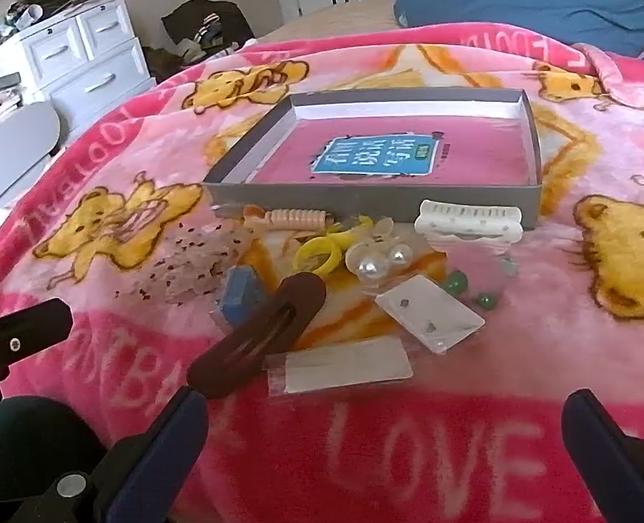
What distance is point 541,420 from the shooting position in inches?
7.74

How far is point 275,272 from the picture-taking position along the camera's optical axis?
0.34 meters

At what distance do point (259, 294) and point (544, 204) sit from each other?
0.25 m

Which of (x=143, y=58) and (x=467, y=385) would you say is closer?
(x=467, y=385)

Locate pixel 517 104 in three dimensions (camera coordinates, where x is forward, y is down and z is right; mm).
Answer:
(458, -190, 226)

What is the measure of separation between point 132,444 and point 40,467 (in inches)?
9.12

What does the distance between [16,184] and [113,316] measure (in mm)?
1121

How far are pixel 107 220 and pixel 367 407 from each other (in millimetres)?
377

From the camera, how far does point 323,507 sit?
20.4 centimetres

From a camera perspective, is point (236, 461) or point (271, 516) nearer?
point (271, 516)

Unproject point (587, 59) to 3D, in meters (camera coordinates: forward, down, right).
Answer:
(0.509, -0.306, 0.379)

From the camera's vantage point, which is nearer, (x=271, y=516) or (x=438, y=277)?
(x=271, y=516)

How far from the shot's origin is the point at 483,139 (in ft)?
1.43

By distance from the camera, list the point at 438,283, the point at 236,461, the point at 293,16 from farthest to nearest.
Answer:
the point at 293,16 > the point at 438,283 > the point at 236,461

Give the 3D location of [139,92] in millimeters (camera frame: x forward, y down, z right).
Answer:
(1566, -670, -752)

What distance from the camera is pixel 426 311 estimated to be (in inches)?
10.25

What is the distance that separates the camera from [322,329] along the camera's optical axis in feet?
0.92

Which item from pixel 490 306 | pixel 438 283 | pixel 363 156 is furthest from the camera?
pixel 363 156

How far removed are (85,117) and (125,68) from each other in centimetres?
28.6

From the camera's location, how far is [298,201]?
0.37 m

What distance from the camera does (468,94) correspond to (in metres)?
0.48

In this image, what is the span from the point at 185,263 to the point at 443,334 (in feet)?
0.76

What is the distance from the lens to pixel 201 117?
644 mm
